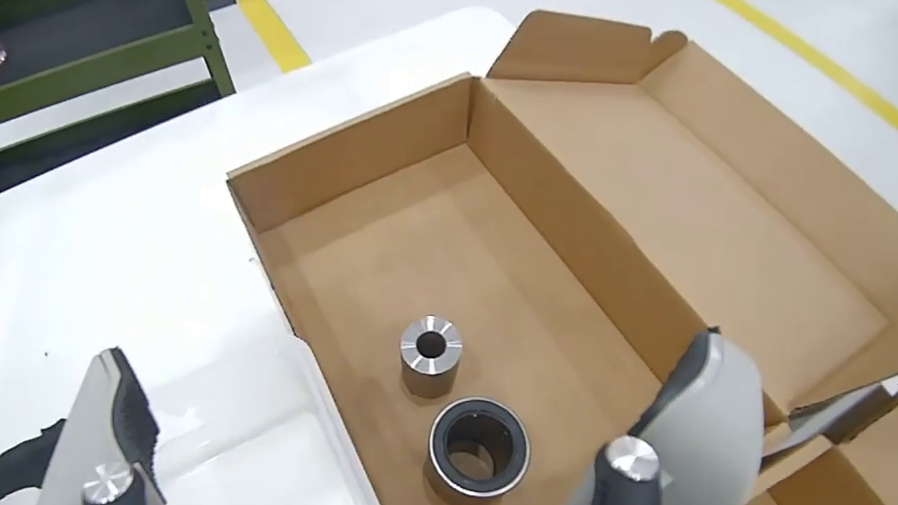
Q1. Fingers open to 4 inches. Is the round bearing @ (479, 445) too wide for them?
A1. No.

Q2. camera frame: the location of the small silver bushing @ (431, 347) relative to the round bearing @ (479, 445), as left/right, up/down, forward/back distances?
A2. Left: 1.1 inches, then up: 2.2 inches, then forward: 0.7 inches.

